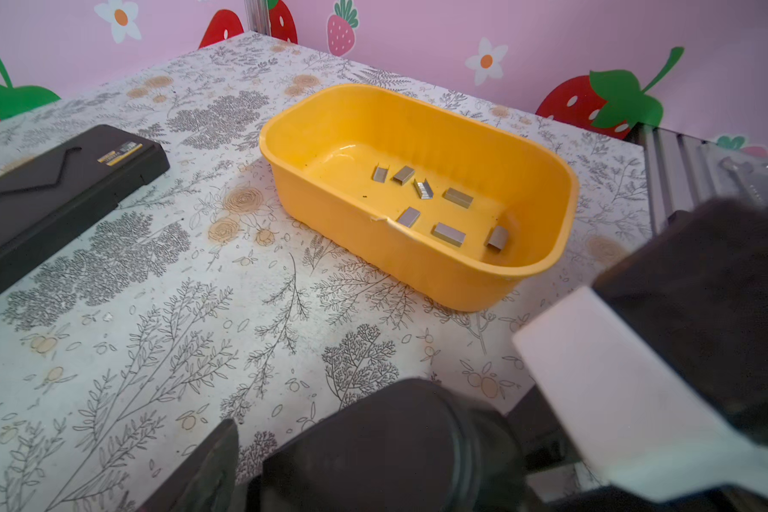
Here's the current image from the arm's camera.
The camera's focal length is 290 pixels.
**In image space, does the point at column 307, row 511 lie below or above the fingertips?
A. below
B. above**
A

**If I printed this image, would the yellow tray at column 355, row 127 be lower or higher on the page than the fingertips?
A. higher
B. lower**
A

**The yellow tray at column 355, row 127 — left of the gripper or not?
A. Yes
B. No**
B

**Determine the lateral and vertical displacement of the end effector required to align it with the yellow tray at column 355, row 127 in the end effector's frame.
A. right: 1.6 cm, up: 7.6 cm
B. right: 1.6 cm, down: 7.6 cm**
A

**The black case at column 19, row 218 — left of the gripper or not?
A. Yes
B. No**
A

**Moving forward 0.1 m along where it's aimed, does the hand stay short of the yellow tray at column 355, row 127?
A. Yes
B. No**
A

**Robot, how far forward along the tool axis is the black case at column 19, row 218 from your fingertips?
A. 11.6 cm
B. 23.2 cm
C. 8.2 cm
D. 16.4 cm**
D

